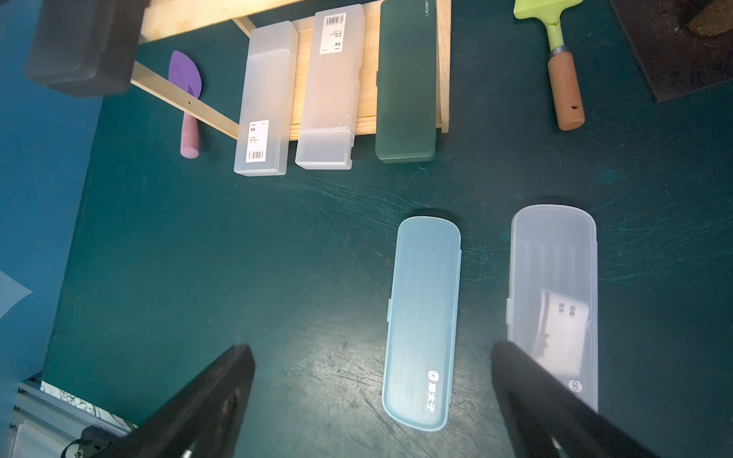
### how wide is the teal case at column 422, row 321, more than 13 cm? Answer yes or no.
No.

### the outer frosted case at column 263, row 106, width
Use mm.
76

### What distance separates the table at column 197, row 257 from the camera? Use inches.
16.4

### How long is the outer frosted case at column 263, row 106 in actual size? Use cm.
21.5

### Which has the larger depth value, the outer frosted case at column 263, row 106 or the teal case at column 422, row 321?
outer frosted case

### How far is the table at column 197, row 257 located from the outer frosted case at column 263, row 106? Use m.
0.250

